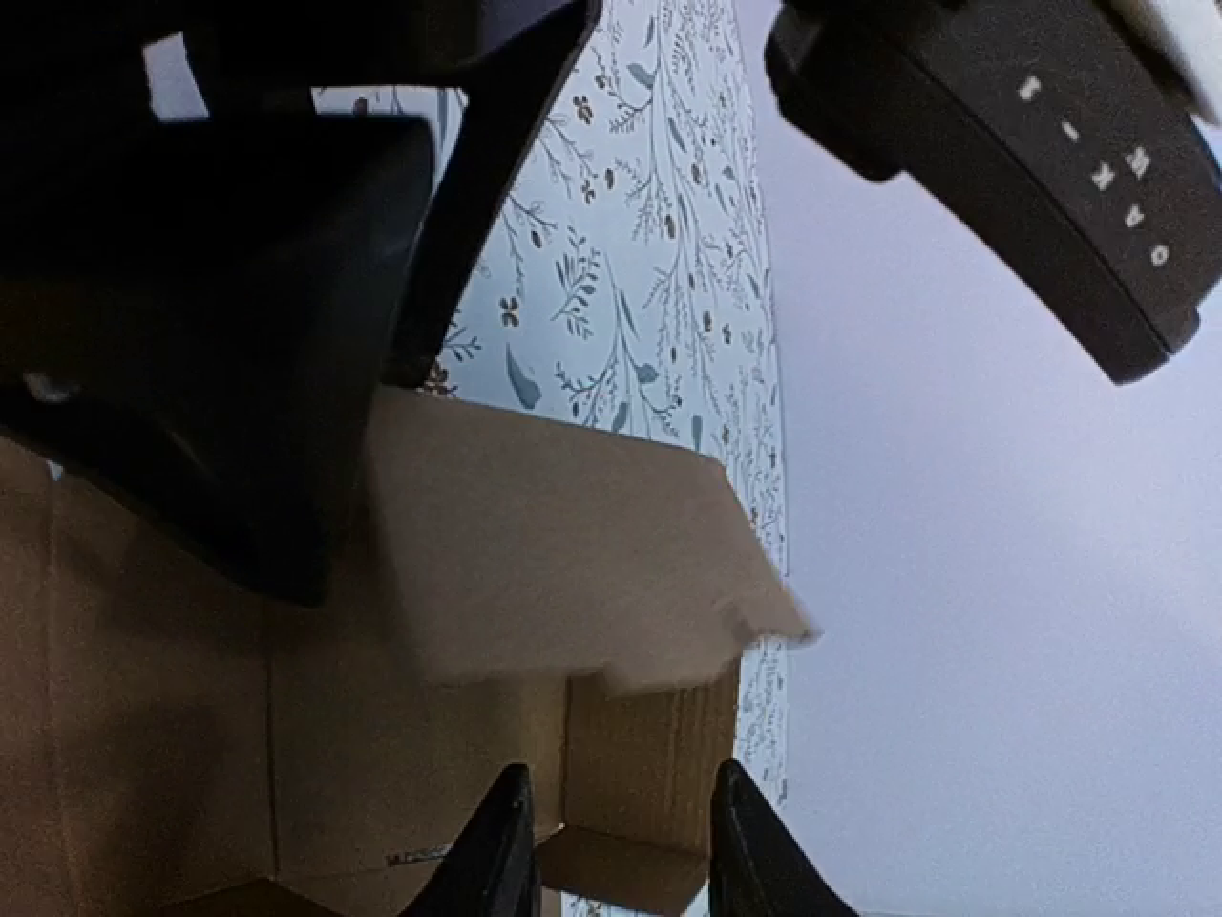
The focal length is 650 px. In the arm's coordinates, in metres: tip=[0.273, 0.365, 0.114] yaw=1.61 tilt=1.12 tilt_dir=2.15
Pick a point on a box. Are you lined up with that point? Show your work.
Box: pixel (218, 753)
Where the gripper would land if lowered vertically: (263, 678)
Offset right in the picture ≈ -0.017 m
Offset up in the picture ≈ -0.017 m
Picture right, in the arm's axes = (cos(yaw), sin(yaw)) = (cos(1.61), sin(1.61)) = (-0.039, 0.999)
Picture up, in the arm's axes = (-sin(yaw), cos(yaw)) = (-0.999, -0.039)
Move = offset right × picture right + offset up × picture up = -0.017 × (-0.039, 0.999) + (-0.017) × (-0.999, -0.039) = (0.018, -0.016) m
Target = tip + move = (0.273, 0.365) + (0.018, -0.016) = (0.291, 0.349) m
Distance to move = √(0.018² + (-0.016)²) = 0.024 m
Lined up (within 0.02 m)? 0.024 ≥ 0.02, so no
